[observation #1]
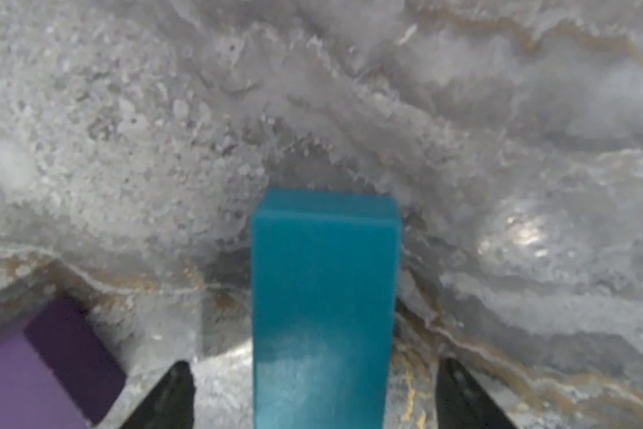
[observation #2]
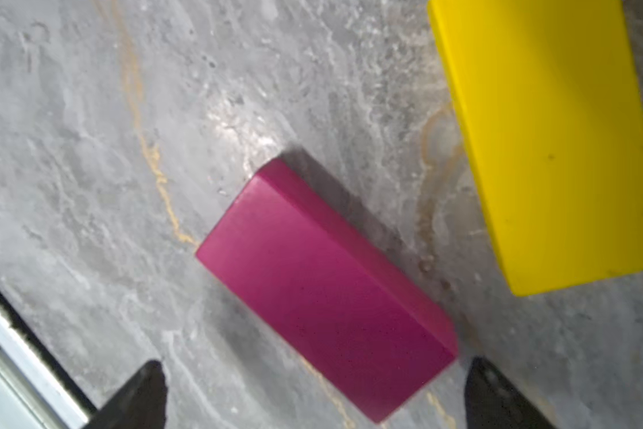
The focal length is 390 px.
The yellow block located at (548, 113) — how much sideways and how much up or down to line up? Right 43 mm, up 63 mm.
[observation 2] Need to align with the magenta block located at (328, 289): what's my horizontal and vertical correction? Right 1 mm, up 23 mm.
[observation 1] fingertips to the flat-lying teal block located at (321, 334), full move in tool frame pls Left 0 mm, up 21 mm, back 5 mm.
